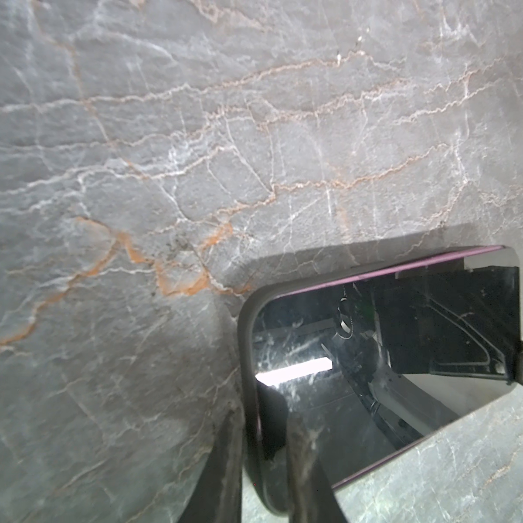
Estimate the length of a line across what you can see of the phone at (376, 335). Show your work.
Physical span ≈ 7.6 cm
Edge pixels: (362, 266), (400, 452)
Span in pixels = √((400 - 362)² + (452 - 266)²) = 190 px
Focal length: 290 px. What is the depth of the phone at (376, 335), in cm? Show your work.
Distance = focal length × physical span / span in pixels = 290 × 7.6 / 190 = 11.6 cm
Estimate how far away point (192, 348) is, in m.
0.09
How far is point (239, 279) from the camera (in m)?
0.10
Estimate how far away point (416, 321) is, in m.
0.12
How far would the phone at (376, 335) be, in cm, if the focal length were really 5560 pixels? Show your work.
Distance = focal length × physical span / span in pixels = 5560 × 7.6 / 190 = 222.4 cm
